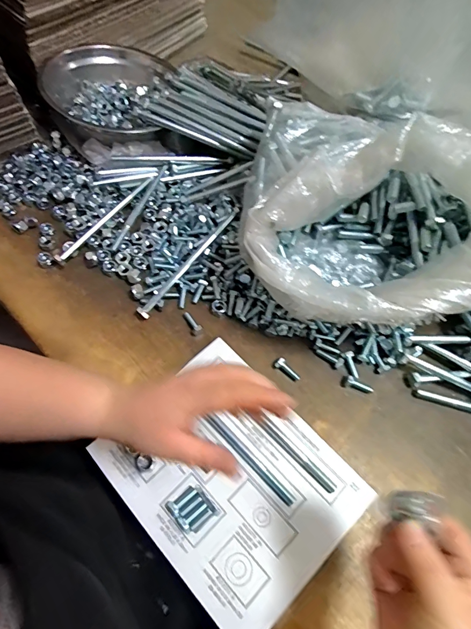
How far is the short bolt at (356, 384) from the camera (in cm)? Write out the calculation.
Edge pixels: (340, 381), (373, 390)
Physical span ≈ 3.8 cm
Span in pixels = √((373 - 340)² + (390 - 381)²) = 34 px
Focal length ≈ 370 px
Depth = focal length · physical span / span in pixels = 370 · 3.8 / 34 = 41.4 cm
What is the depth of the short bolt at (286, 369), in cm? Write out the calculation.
Edge pixels: (274, 361), (300, 379)
Physical span ≈ 3.6 cm
Span in pixels = √((300 - 274)² + (379 - 361)²) = 32 px
Depth = focal length · physical span / span in pixels = 370 · 3.6 / 32 = 41.6 cm
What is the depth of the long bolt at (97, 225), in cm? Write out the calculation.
Edge pixels: (57, 262), (150, 176)
Physical span ≈ 16.8 cm
Span in pixels = √((150 - 57)² + (262 - 176)²) = 127 px
Depth = focal length · physical span / span in pixels = 370 · 16.8 / 127 = 48.9 cm
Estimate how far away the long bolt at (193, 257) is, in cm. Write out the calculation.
Edge pixels: (238, 211), (139, 315)
Physical span ≈ 17.5 cm
Span in pixels = √((238 - 139)² + (315 - 211)²) = 144 px
Depth = focal length · physical span / span in pixels = 370 · 17.5 / 144 = 45.0 cm
